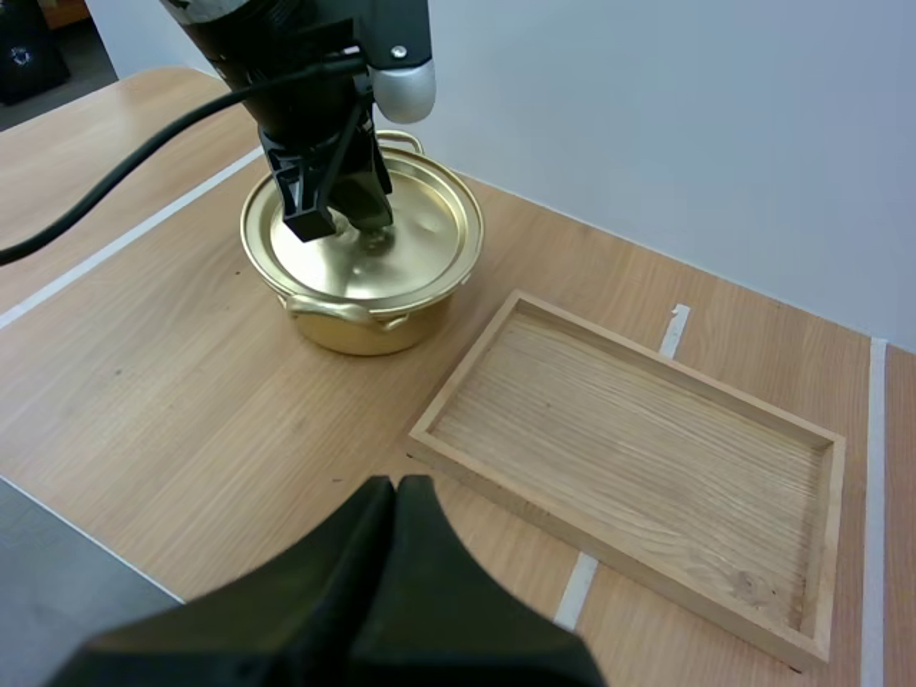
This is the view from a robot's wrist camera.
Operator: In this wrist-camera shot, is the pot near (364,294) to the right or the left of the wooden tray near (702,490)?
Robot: left
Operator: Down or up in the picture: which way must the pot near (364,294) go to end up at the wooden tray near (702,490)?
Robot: down
